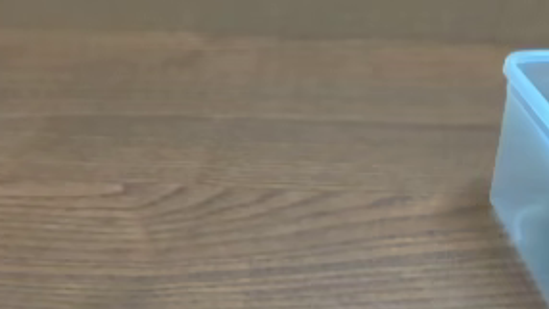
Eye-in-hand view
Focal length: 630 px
quick q: point <348, 152> farther from cam than point <229, 2>?
=> No
Could you estimate how far point <217, 237> is from the camera (millimetres)? A rough figure will do.
=> 370
camera to point <450, 283> distance pls
Use millimetres. A rough figure will do.
=> 349
